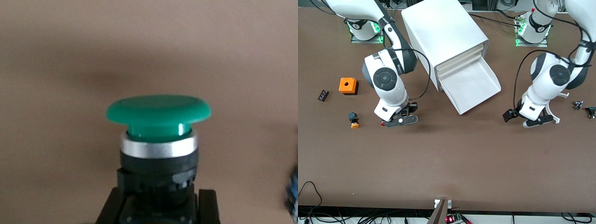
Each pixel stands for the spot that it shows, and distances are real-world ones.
point <167, 47> ↔ point <200, 183> distance:
121 millimeters.
camera range to point <200, 183>:
320 millimeters.
point <248, 170> observed depth:
315 millimeters.
depth at point <74, 106>:
308 millimeters.
point <248, 170> → point <74, 106> length:
157 millimeters.
point <167, 47> camera distance:
292 millimeters.
point <51, 87> depth from viewpoint:
305 millimeters.
depth reading for point <20, 63>:
302 millimeters.
